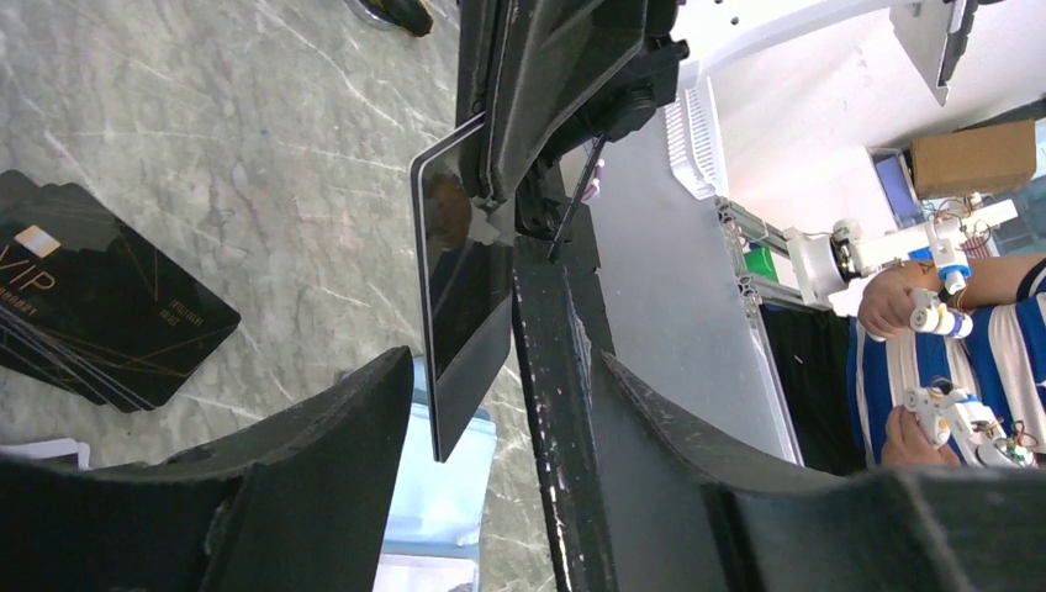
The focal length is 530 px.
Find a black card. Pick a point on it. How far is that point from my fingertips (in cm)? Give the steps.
Where the fingertips would meet: pixel (499, 362), depth ≈ 14.9 cm
Black card: pixel (125, 320), depth ≈ 21.6 cm
Forward = object depth - fingertip depth = 21.6 - 14.9 = 6.7 cm
Right of the fingertips ≈ -15.7 cm
Down from the fingertips ≈ -0.9 cm
Straight-line distance = sqrt(forward^2 + right^2 + down^2) = sqrt(6.7^2 + (-15.7)^2 + (-0.9)^2) = 17.1 cm
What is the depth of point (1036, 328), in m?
0.93
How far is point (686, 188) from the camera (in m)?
0.76
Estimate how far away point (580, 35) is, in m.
0.15
